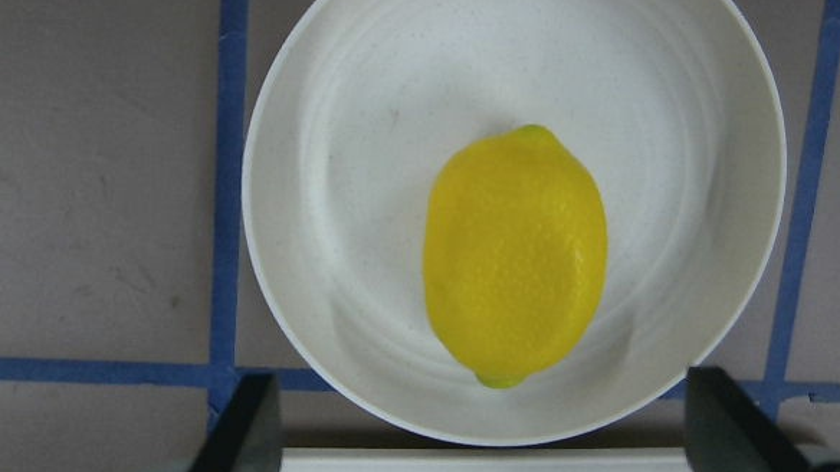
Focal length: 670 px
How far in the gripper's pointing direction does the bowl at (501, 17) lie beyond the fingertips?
~101 millimetres
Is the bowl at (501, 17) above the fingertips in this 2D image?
yes
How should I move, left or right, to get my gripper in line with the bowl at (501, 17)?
right
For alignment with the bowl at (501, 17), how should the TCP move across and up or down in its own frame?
right 15 millimetres / up 94 millimetres
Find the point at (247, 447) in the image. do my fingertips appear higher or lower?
higher
